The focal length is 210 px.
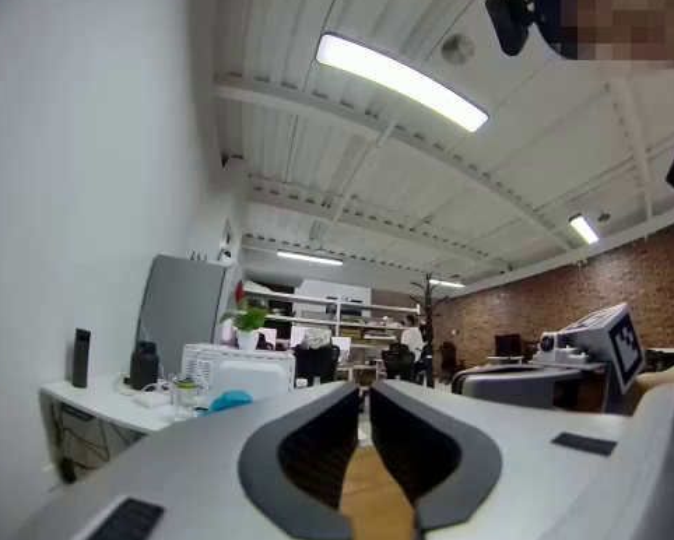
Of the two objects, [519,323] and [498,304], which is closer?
[519,323]

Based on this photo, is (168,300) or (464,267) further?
(464,267)

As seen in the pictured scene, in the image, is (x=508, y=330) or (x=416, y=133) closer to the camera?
(x=416, y=133)

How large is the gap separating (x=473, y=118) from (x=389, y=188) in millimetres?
1341

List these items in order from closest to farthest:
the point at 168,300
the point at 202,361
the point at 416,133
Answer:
1. the point at 202,361
2. the point at 168,300
3. the point at 416,133

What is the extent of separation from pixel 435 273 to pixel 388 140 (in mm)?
3230

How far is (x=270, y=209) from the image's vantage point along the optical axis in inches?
105.76

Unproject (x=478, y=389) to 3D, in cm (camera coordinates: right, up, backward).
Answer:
(10.7, -9.2, -12.7)

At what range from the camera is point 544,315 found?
8.961ft

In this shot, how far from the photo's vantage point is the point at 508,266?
3581 mm

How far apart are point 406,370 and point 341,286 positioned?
2.04 m

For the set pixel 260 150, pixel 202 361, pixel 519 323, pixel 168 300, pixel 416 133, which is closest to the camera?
pixel 202 361

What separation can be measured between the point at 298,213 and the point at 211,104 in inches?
63.20

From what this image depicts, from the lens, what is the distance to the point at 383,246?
12.163 ft

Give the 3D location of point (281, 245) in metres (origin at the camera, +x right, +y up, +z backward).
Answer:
(-1.042, 0.464, -3.920)

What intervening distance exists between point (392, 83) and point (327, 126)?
2.746 ft

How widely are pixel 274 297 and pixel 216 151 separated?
2.57 m

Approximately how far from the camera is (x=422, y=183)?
2.20 metres

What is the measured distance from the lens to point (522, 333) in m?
3.03

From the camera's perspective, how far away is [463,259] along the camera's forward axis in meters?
3.70

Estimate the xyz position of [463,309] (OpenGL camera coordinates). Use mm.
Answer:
(2879, -906, -4269)

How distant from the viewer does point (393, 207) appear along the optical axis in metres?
2.69

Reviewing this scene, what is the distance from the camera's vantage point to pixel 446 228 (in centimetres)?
296.8
